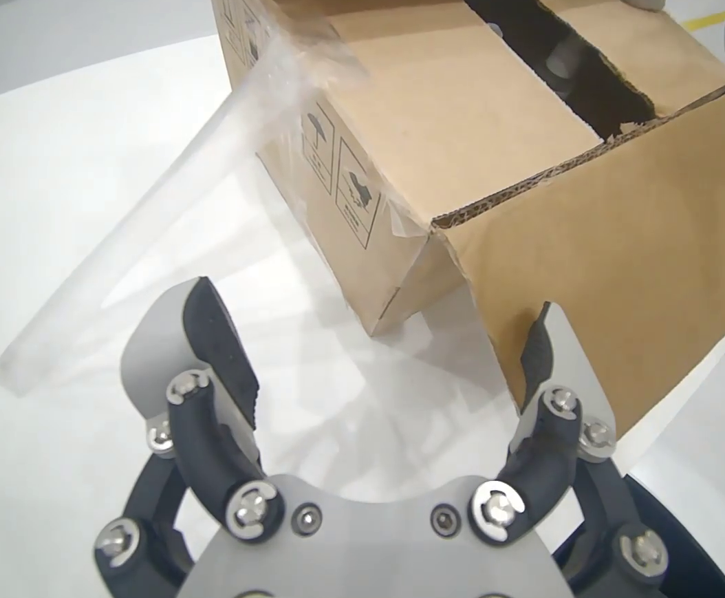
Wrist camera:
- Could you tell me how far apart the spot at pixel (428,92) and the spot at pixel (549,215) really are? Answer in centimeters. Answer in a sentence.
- The spot at pixel (549,215) lies at a distance from the spot at pixel (428,92) of about 7.7 centimetres.
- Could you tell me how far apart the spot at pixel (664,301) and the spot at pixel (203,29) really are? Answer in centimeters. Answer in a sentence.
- The spot at pixel (203,29) lies at a distance from the spot at pixel (664,301) of about 175.8 centimetres.
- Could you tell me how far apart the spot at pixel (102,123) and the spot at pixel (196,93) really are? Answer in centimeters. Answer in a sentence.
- The spot at pixel (196,93) lies at a distance from the spot at pixel (102,123) of about 9.3 centimetres.
